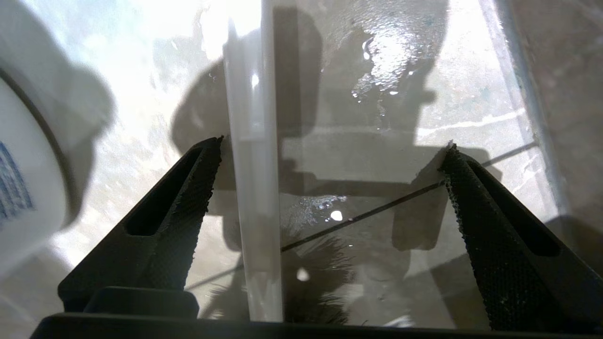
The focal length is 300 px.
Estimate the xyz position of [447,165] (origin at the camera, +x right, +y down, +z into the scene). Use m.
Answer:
(0.057, -0.002, 0.121)

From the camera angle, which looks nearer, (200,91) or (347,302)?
(200,91)

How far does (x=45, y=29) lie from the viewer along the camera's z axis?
11.5cm

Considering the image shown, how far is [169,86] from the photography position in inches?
4.64

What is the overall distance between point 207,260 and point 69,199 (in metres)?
0.07

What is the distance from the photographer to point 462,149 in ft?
0.40

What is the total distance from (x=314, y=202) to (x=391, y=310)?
6.8cm

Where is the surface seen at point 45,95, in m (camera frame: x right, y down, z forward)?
(-0.105, -0.030, 0.122)

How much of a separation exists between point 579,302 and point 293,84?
0.335 feet

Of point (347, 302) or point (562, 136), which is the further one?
point (347, 302)

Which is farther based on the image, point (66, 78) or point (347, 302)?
point (347, 302)

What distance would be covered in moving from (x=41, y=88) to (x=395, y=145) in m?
0.14

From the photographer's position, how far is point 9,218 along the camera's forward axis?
4.13 inches

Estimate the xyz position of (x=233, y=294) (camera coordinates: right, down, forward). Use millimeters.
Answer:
(-34, 60, 147)

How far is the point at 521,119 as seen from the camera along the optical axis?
0.12 metres

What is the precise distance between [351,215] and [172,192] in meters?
0.07

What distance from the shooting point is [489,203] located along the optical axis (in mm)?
91

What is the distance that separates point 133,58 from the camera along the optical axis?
0.12 metres

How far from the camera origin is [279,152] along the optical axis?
123 mm

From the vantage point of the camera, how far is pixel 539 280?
0.07 m
